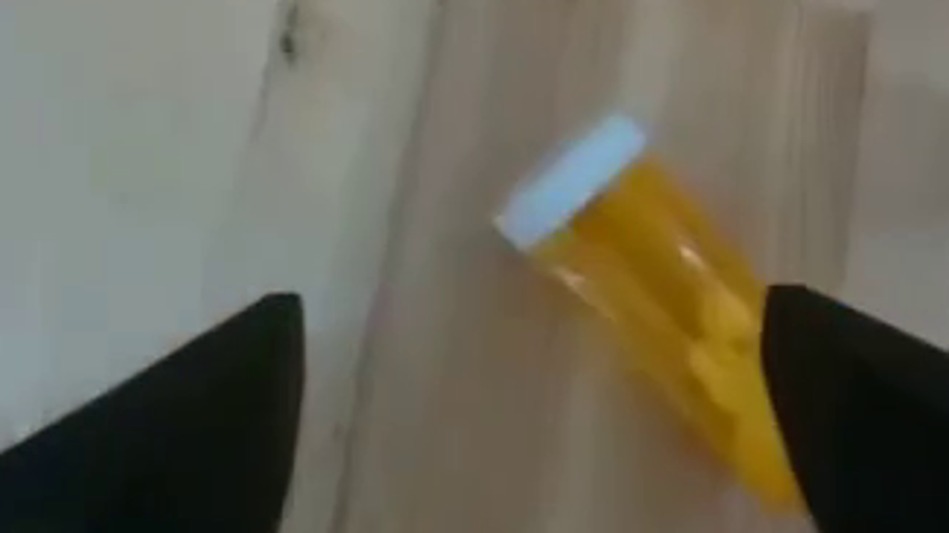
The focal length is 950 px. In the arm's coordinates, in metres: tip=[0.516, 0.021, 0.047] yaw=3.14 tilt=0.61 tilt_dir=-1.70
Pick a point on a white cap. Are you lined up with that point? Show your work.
White cap: pixel (566, 184)
Going straight down, the gripper lands at: (481, 354)
Offset right in the picture ≈ 0.012 m
Offset up in the picture ≈ 0.026 m
Picture right, in the arm's axes = (cos(yaw), sin(yaw)) = (cos(3.14), sin(3.14)) = (-1.000, 0.002)
Picture up, in the arm's axes = (-sin(yaw), cos(yaw)) = (-0.002, -1.000)
Move = offset right × picture right + offset up × picture up = 0.012 × (-1.000, 0.002) + 0.026 × (-0.002, -1.000) = (-0.012, -0.026) m
New position = tip + move = (0.516, 0.021) + (-0.012, -0.026) = (0.504, -0.005) m
Distance to move = √((-0.012)² + (-0.026)²) = 0.029 m
Lined up (within 0.02 m)? 0.029 ≥ 0.02, so no
